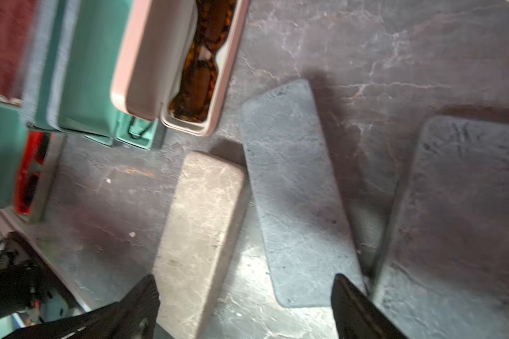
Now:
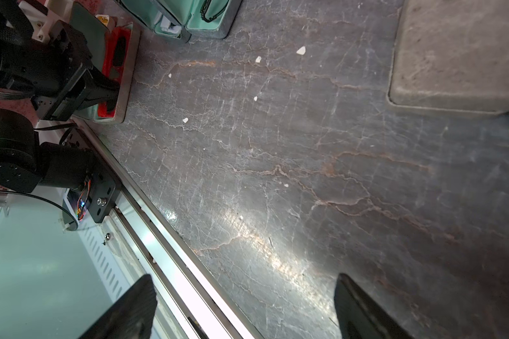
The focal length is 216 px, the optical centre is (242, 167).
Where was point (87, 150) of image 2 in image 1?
[28, 263]
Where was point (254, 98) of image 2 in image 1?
hidden
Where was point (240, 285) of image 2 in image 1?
out of view
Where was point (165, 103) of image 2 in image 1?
[108, 212]
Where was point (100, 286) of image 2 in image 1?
out of view
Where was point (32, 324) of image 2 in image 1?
out of view
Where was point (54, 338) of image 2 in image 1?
out of view
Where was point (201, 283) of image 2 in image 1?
out of view
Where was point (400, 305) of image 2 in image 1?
out of view
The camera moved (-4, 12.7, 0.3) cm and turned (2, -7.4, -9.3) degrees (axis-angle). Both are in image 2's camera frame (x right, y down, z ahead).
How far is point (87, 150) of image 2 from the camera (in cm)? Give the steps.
In image 1: (28, 263)
Lens distortion: small, but non-square pixels can throw off triangulation
Depth by eye ≈ 37.1 cm
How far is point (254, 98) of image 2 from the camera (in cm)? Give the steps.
In image 1: hidden, so can't triangulate
Depth by eye ≈ 23.7 cm
